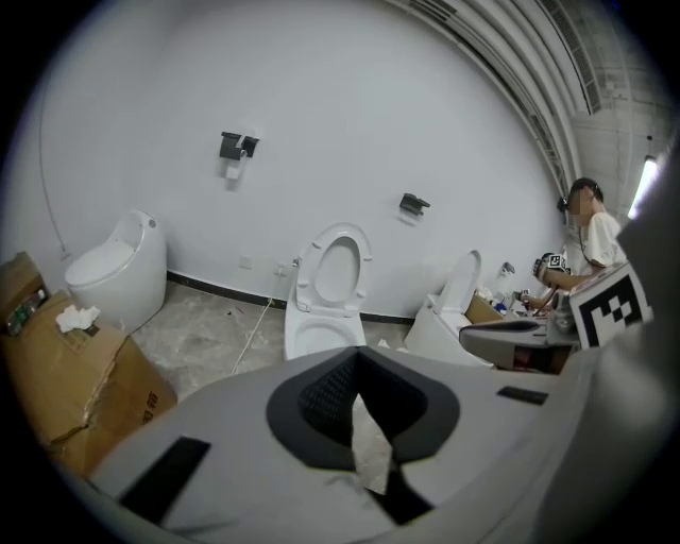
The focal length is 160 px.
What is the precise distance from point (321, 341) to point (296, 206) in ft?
2.56

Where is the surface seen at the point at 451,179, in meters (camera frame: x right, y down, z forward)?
(0.726, -0.650, 0.967)

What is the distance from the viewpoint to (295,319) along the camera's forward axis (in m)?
0.68

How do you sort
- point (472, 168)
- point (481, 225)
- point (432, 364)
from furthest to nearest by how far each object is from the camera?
point (481, 225)
point (472, 168)
point (432, 364)

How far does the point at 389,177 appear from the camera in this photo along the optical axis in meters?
0.91

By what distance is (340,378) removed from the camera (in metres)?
0.08

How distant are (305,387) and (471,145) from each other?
156.8 centimetres

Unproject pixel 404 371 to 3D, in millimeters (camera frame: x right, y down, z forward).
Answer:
(26, 52, 70)

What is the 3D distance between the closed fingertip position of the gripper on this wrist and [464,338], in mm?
141

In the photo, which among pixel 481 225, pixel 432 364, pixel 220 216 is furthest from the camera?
pixel 481 225

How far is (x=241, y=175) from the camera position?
2.396 ft

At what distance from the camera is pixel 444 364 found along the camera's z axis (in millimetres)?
71

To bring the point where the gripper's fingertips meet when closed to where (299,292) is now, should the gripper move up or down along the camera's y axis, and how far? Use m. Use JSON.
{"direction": "down", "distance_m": 0.061}

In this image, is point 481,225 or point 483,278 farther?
point 483,278

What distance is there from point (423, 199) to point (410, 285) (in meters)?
0.71

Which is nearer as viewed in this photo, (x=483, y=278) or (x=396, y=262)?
(x=396, y=262)

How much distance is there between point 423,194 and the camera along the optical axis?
99.3 cm

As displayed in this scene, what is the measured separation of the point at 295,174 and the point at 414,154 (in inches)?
29.37

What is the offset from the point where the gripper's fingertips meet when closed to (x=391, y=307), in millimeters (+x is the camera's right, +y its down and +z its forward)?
(362, 315, 1316)

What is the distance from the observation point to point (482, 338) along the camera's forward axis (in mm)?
131

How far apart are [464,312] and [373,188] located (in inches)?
48.42

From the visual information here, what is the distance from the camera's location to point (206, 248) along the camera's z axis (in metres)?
0.86

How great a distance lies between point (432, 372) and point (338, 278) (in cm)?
73.6

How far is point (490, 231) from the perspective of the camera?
4.106 feet

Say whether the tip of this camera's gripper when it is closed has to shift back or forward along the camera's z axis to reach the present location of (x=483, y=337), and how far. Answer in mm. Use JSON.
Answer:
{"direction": "forward", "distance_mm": 21}

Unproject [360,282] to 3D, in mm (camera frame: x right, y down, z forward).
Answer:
(46, 70, 771)

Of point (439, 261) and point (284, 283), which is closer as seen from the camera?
point (284, 283)
